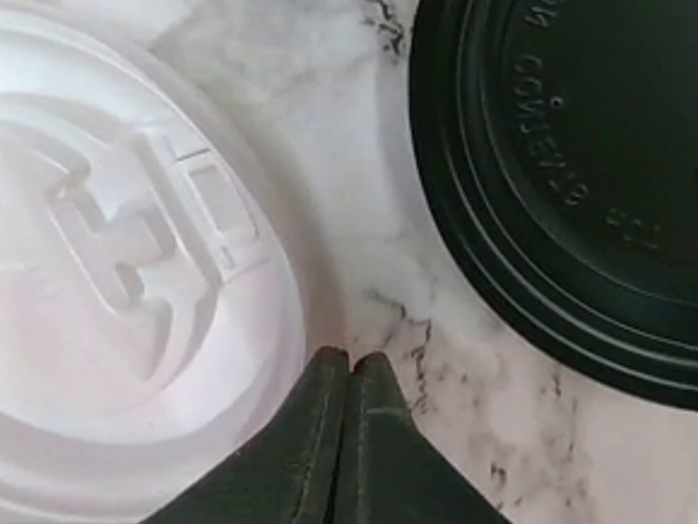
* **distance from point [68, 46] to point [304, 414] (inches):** 2.7
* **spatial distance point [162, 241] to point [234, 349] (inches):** 0.9
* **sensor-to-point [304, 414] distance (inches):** 4.5
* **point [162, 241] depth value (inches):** 6.1
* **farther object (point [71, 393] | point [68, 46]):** point [71, 393]
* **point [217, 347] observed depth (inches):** 6.4
